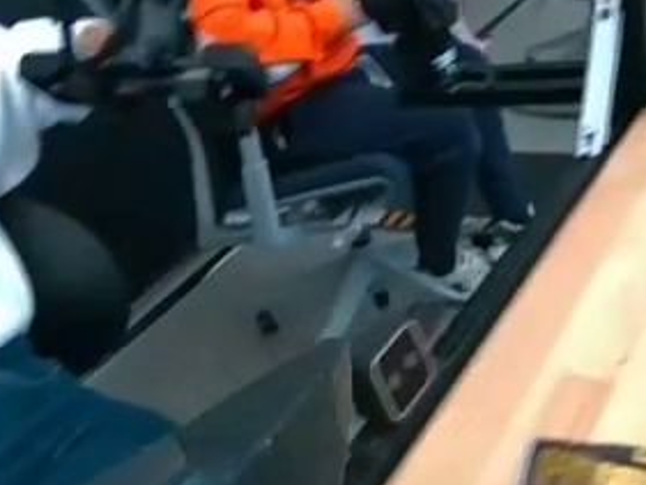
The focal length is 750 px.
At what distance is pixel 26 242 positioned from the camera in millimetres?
896

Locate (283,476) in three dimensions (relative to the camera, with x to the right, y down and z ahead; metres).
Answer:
(-0.004, 0.024, 0.079)

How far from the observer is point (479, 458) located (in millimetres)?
394

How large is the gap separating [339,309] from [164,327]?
54.1cm

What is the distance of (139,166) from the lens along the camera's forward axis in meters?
2.34

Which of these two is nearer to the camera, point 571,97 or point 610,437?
point 610,437

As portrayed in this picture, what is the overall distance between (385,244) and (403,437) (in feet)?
4.76

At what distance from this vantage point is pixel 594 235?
53.0cm

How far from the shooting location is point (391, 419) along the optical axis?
0.41 meters

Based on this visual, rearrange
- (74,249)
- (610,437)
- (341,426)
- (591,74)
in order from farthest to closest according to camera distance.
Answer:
1. (74,249)
2. (591,74)
3. (610,437)
4. (341,426)

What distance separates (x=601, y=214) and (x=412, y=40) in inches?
14.30

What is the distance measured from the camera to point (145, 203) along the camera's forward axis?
7.812 feet

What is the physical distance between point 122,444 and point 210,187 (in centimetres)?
96.0

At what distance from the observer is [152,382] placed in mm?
1950

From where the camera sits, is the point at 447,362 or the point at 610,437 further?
the point at 447,362

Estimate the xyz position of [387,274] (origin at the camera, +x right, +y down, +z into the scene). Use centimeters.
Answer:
(16.9, 8.1, 189.0)

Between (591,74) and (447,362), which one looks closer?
(447,362)

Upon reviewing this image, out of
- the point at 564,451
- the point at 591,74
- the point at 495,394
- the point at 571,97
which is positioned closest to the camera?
the point at 564,451

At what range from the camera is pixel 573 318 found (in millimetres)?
461

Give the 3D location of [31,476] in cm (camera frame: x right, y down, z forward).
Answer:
(-24.4, 20.0, 68.6)

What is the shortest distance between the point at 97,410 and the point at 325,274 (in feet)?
4.44

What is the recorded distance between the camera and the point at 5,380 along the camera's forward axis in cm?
72.4
